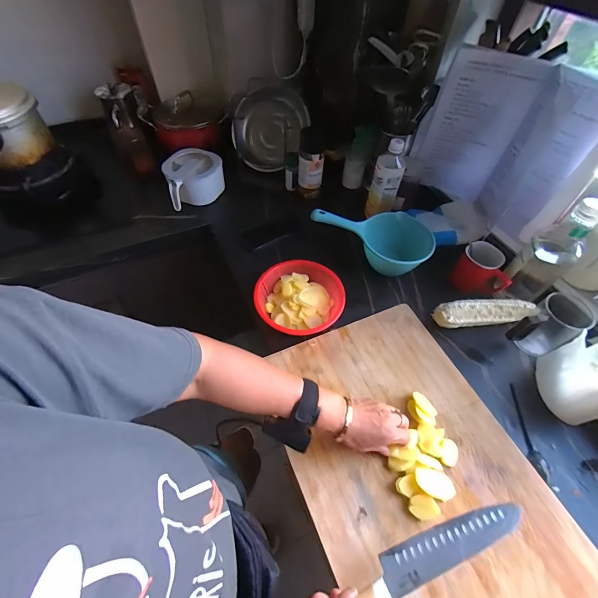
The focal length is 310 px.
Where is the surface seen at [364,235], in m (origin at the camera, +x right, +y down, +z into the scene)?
(0.150, -0.144, 0.715)

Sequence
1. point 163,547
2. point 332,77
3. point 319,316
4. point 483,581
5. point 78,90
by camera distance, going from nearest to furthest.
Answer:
point 163,547 → point 483,581 → point 319,316 → point 332,77 → point 78,90

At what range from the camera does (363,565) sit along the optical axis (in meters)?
0.412

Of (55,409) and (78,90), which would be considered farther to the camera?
(78,90)

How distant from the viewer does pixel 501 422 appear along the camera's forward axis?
0.548 metres

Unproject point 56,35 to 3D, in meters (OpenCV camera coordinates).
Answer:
(-0.621, -0.673, 0.803)

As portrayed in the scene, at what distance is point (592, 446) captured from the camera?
1.724 ft

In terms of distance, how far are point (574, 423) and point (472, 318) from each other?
0.229m

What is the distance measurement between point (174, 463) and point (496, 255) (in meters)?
0.673

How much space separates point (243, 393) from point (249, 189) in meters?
0.666

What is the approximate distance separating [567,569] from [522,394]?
0.827ft

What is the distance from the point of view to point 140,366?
269mm

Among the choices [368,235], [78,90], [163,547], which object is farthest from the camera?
[78,90]

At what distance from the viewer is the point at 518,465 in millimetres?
491

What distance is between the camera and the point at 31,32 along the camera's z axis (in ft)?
2.575

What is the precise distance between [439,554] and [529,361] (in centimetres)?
41.9

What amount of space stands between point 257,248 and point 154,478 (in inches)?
22.59

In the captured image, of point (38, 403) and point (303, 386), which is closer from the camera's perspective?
point (38, 403)

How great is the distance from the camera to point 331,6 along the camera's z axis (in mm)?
698

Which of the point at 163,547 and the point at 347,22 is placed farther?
the point at 347,22

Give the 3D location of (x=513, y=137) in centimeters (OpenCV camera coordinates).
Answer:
(46.7, -35.3, 68.5)

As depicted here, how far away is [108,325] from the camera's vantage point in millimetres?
255

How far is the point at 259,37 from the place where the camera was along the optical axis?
2.988 feet
